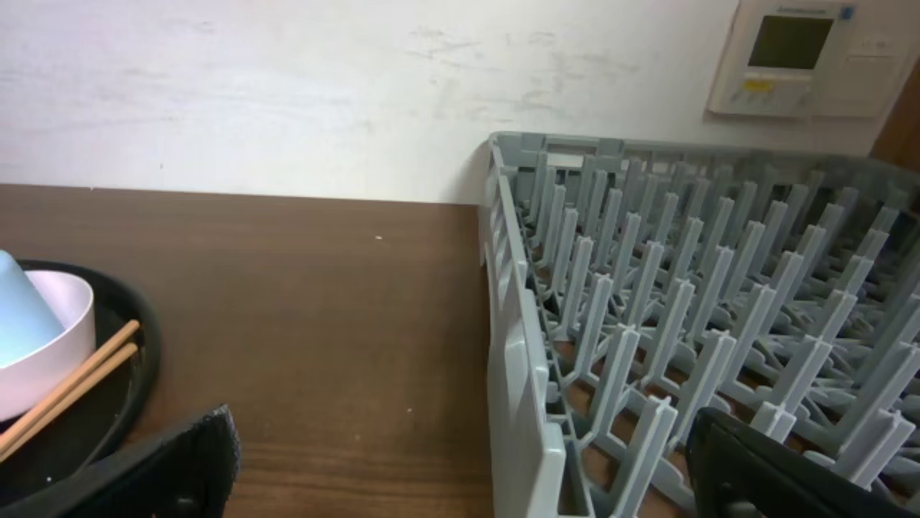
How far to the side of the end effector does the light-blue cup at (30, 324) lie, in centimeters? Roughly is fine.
27 cm left
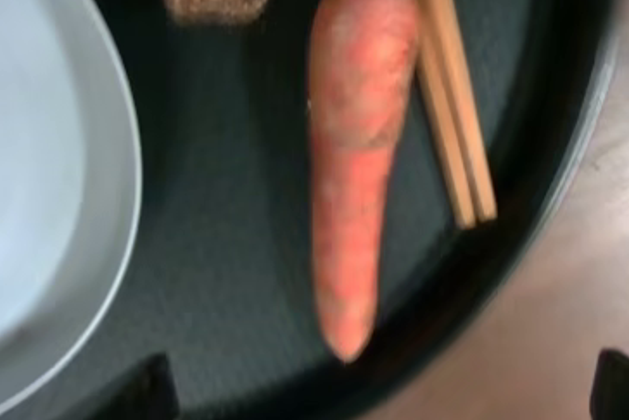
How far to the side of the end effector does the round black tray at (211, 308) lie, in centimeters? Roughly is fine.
6 cm left
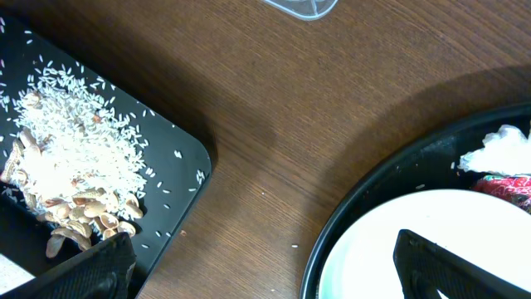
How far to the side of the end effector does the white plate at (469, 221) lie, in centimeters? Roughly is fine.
16 cm right
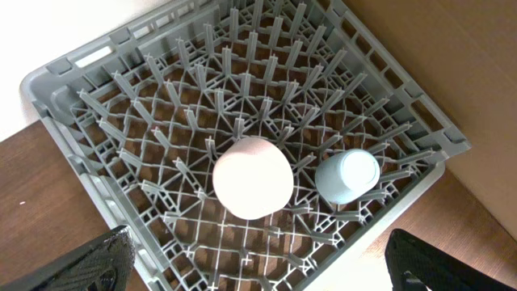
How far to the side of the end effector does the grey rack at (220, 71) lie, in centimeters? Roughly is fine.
7 cm left
